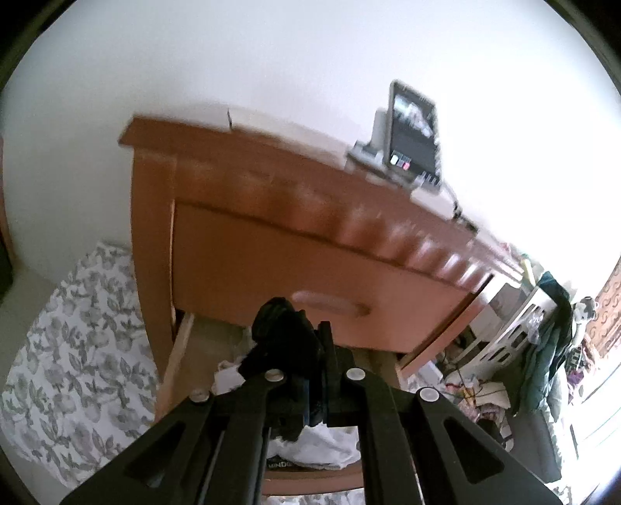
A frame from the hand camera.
Give me the depth of the point at (132, 415). Answer in mm.
305
From the camera, how far is the point at (416, 80) in mm?
399
Report the depth difference of the point at (379, 358) with respect to the point at (173, 181). Answer in mm.
260
I wonder if the point at (483, 141) is further away from the camera than the point at (394, 265). (Y/N)
Y
Is the camera more than 1100 mm away from the point at (304, 97)? (Y/N)
N
